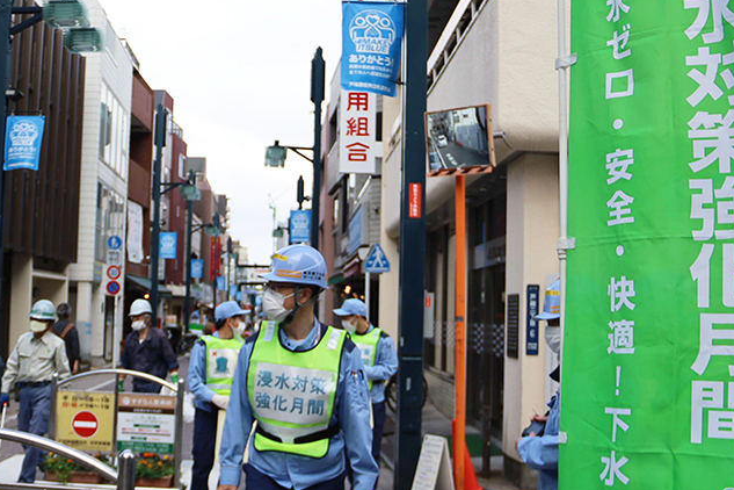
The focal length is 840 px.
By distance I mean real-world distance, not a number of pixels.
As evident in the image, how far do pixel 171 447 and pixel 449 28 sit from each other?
7989 mm

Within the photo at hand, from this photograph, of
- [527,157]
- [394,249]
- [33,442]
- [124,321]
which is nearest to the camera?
[33,442]

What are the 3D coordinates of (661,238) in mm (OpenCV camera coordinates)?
(1150, -23, 3363)

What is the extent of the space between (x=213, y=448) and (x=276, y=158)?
1953cm

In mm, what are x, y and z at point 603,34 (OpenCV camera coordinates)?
(996, -887, 3643)

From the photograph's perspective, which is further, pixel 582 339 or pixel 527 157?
pixel 527 157

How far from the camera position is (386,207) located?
2128 cm

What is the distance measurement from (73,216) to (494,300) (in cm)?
2423

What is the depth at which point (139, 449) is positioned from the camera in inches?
319

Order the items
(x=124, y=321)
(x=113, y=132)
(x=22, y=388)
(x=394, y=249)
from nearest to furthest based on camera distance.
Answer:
(x=22, y=388) < (x=394, y=249) < (x=113, y=132) < (x=124, y=321)

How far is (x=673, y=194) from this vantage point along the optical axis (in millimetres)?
3365

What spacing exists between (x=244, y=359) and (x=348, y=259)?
2985 cm

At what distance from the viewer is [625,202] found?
11.4ft

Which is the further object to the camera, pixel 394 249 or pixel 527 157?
pixel 394 249

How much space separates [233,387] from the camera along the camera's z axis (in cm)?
420

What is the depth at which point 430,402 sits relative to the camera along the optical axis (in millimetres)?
19175

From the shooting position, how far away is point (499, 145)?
9.78 meters

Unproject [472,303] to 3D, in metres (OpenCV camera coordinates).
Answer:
(1.87, 1.05, 15.12)

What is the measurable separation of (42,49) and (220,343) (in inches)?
928

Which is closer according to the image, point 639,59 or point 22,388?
point 639,59

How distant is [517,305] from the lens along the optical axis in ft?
33.4

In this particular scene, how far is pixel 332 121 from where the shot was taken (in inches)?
1681

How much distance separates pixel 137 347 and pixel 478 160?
5.37 m
